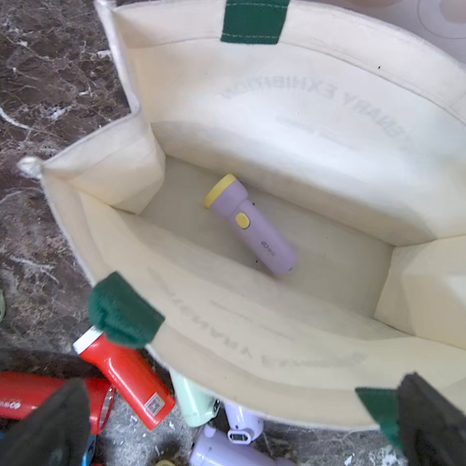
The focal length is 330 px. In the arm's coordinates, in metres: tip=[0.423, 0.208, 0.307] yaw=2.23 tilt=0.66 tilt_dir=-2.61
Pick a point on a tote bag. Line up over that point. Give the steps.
Tote bag: at (334, 111)
Spot straight below the gripper: (226, 330)
Gap right in the image ~ 0.090 m
Gap up in the image ~ 0.158 m
Image right, in the arm's axes = (cos(yaw), sin(yaw)) = (cos(2.23), sin(2.23)) = (-0.612, 0.790)
Image up, in the arm's axes = (-sin(yaw), cos(yaw)) = (-0.790, -0.612)
Move = gap right * image right + gap up * image up = 0.090 * (-0.612, 0.790) + 0.158 * (-0.790, -0.612) = (-0.180, -0.026) m
New position = tip + move = (0.423, 0.208) + (-0.180, -0.026) = (0.243, 0.182) m
Distance to move = sqrt((-0.180)**2 + (-0.026)**2) = 0.182 m
Lined up before the move (within 0.02 m)? 0.182 >= 0.02, so no
